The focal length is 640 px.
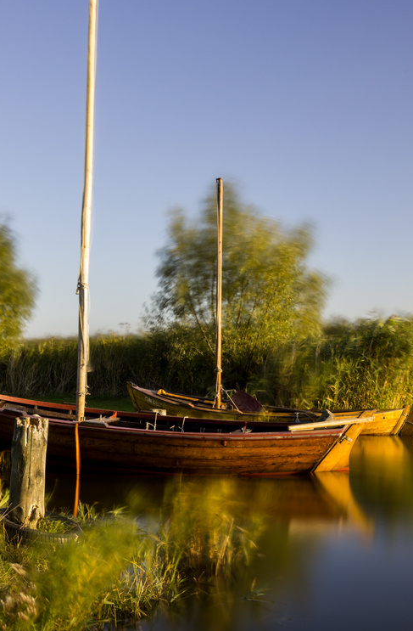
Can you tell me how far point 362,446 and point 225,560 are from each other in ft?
34.3

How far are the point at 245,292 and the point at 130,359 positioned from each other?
5.62 meters

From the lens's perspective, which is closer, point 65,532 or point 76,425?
point 65,532

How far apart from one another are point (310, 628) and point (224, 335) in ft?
53.2

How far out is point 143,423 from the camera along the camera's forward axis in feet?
36.5

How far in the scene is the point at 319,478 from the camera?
1052 centimetres

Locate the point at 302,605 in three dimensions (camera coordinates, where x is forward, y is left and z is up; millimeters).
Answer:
(5222, -811, -2449)

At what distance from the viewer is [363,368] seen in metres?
17.4

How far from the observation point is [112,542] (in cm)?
499

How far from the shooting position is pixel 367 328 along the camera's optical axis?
59.5 feet

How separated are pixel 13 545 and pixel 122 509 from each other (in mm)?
2635

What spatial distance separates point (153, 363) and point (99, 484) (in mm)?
14197

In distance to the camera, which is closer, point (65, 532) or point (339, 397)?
point (65, 532)

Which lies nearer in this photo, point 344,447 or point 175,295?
point 344,447

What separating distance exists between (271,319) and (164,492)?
41.0 feet

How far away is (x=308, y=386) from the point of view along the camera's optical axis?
55.9 ft

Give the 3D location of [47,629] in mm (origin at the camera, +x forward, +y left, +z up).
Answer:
(3848, 980, -1939)

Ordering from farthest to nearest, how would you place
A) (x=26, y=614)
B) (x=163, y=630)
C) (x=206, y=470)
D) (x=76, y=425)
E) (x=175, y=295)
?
(x=175, y=295) > (x=206, y=470) > (x=76, y=425) > (x=163, y=630) > (x=26, y=614)

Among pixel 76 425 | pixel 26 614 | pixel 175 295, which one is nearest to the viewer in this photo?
pixel 26 614

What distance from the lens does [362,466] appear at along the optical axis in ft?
40.8

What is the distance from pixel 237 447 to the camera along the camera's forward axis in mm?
9481

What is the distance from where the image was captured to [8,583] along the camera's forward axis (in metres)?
4.31

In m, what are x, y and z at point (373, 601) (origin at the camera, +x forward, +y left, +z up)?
(5.45, -1.48, -2.53)
